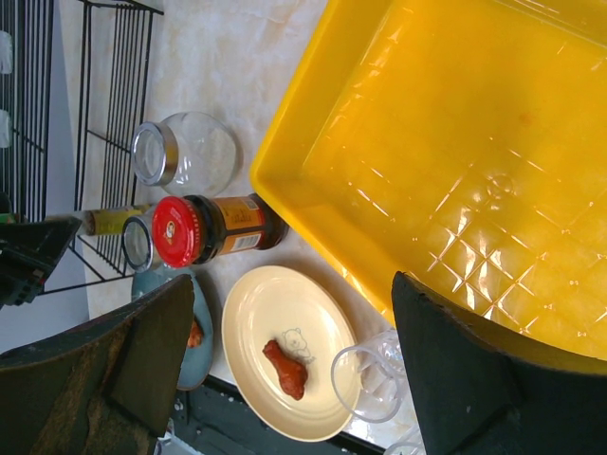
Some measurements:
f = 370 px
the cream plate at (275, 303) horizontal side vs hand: left
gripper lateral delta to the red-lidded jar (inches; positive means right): -4
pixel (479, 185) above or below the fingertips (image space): above
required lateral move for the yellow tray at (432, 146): right
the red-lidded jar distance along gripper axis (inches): 5
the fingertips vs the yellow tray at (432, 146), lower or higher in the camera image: lower
